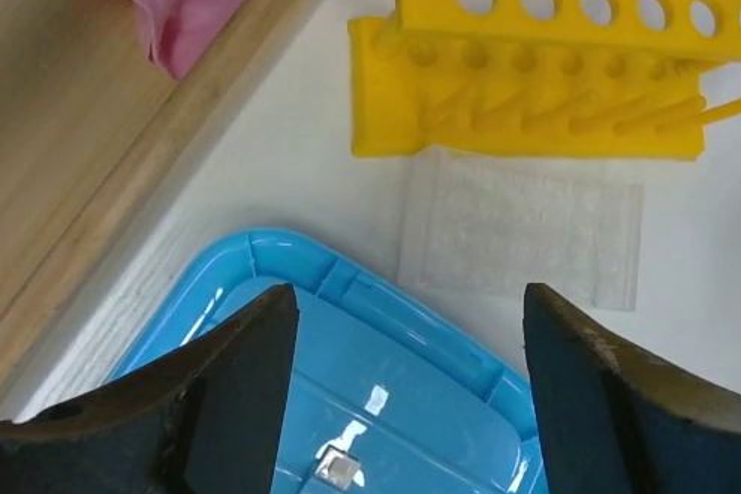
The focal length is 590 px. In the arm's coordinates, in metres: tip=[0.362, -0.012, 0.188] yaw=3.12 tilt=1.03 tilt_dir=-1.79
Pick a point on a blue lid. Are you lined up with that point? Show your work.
Blue lid: at (379, 463)
Going straight down, the gripper lands at: (311, 296)
Gap right in the picture ≈ 0.037 m
Gap up in the picture ≈ -0.088 m
Picture right, in the arm's axes = (cos(yaw), sin(yaw)) = (cos(3.12), sin(3.12)) = (-1.000, 0.022)
Picture up, in the arm's axes = (-sin(yaw), cos(yaw)) = (-0.022, -1.000)
Move = gap right · picture right + gap up · picture up = 0.037 · (-1.000, 0.022) + (-0.088) · (-0.022, -1.000) = (-0.035, 0.089) m
Goal = tip + move = (0.362, -0.012) + (-0.035, 0.089) = (0.327, 0.077) m
Distance to move = √((-0.035)² + 0.089²) = 0.096 m
Lined up (within 0.02 m)? 0.096 ≥ 0.02, so no
